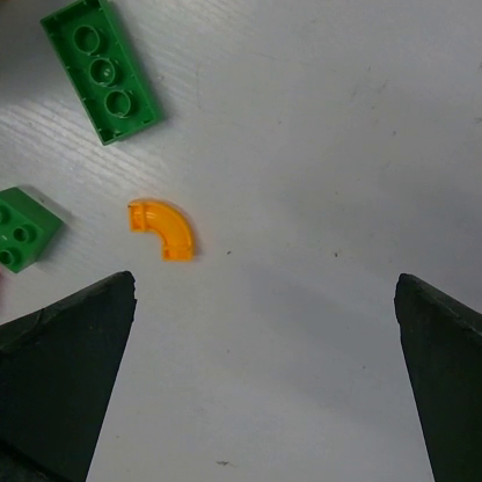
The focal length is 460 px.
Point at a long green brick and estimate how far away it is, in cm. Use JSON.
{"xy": [86, 35], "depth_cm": 21.7}
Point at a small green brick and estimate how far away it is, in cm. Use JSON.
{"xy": [13, 229], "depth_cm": 23.1}
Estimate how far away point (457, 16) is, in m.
0.21
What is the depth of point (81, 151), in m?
0.24
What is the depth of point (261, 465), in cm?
28.9
